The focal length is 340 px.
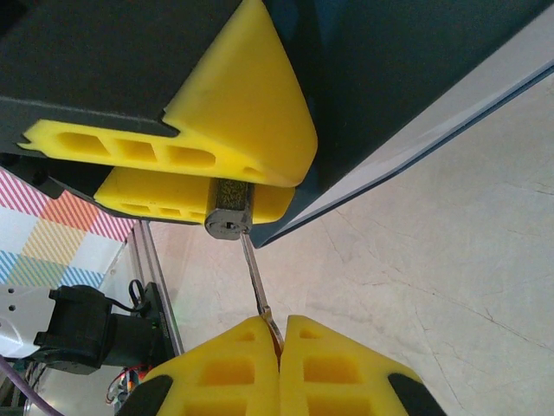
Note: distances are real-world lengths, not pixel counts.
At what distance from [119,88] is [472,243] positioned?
8.77 inches

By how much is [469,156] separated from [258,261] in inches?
8.74

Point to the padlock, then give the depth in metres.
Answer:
(229, 211), 0.093 metres

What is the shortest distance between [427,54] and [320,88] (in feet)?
0.12

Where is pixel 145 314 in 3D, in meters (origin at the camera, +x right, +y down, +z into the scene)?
(-0.187, 0.155, 0.499)

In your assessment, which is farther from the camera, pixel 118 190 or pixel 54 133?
pixel 118 190

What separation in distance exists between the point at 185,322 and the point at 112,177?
364 mm

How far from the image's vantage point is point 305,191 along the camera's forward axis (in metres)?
0.12

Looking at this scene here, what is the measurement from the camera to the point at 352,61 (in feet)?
0.29

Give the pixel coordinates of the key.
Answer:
(255,279)

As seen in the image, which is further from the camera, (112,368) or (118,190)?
(112,368)

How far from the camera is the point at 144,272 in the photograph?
1.905 ft

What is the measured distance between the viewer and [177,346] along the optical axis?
1.397ft

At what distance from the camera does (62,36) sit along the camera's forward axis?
60mm

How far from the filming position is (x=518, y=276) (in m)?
0.19

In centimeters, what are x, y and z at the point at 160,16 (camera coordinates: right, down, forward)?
(-2.1, -3.6, 6.4)

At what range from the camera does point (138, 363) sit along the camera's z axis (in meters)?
0.42

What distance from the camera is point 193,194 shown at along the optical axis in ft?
0.35

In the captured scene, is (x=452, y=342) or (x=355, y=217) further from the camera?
(x=355, y=217)
